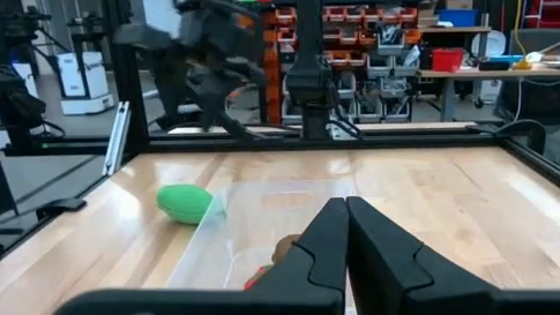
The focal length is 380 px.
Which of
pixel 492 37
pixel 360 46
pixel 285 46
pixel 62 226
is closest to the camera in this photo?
pixel 62 226

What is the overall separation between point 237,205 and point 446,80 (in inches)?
88.62

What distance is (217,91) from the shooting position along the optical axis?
47.1cm

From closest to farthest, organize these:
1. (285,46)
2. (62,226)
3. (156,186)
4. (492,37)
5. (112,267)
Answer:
(112,267) < (62,226) < (156,186) < (285,46) < (492,37)

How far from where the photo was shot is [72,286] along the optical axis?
1.285 feet

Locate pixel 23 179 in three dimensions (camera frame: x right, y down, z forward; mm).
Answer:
(-1895, 161, 2898)

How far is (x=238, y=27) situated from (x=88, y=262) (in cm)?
31.1

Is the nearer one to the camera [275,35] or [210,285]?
[210,285]

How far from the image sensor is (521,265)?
36.6cm

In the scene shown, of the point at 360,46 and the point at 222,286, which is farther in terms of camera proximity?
the point at 360,46

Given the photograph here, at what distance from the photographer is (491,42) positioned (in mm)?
3238

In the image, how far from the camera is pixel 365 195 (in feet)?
1.76

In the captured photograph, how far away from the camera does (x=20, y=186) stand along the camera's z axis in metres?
2.79

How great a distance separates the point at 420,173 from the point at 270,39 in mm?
2060

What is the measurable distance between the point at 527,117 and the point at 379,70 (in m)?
1.22

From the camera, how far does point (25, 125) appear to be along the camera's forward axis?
30.66 inches

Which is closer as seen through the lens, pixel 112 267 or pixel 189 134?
pixel 112 267

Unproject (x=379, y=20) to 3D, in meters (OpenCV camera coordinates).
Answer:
(0.568, -0.785, 2.069)

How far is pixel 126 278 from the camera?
39.8cm

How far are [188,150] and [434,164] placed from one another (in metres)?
0.47

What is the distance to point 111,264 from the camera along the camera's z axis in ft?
1.39

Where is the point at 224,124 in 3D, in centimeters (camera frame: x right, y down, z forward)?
(-10.6, -6.5, 73.1)

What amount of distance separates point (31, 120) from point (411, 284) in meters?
0.90
